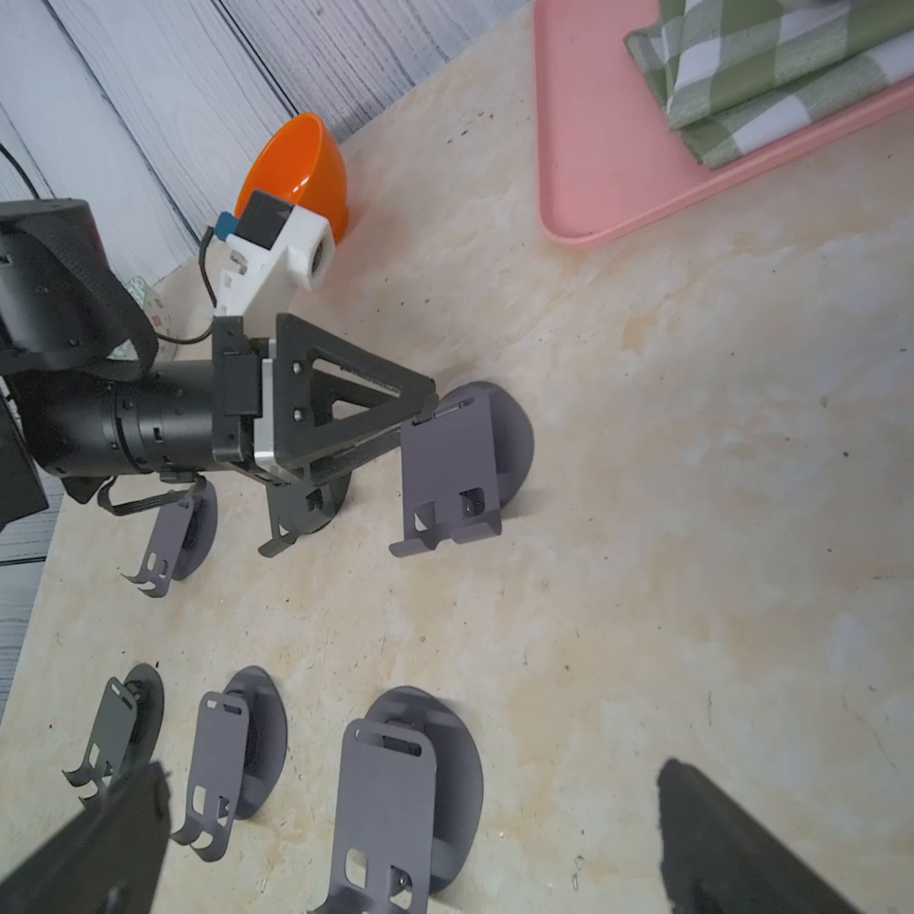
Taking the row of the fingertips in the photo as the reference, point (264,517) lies above it.
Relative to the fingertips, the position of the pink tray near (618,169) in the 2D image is higher.
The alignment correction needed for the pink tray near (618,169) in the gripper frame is 10.8 cm to the right and 10.7 cm up.
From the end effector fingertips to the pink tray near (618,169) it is 29.6 cm.
